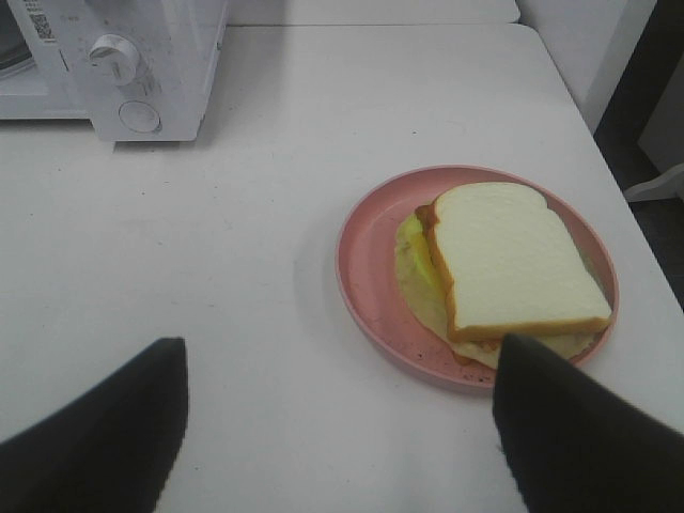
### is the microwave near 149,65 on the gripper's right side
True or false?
false

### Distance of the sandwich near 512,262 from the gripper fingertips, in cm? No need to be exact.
about 29cm

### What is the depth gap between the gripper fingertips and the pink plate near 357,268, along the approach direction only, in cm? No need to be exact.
about 29cm

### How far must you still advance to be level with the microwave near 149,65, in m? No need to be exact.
about 0.37m

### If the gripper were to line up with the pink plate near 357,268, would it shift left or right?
right

